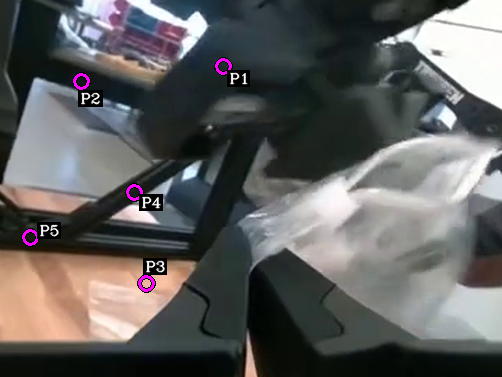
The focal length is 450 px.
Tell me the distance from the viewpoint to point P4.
Approximately 56.3 centimeters
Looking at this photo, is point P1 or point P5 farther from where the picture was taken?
Point P5
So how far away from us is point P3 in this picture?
Approximately 55.1 centimeters
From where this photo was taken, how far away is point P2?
Approximately 87.1 centimeters
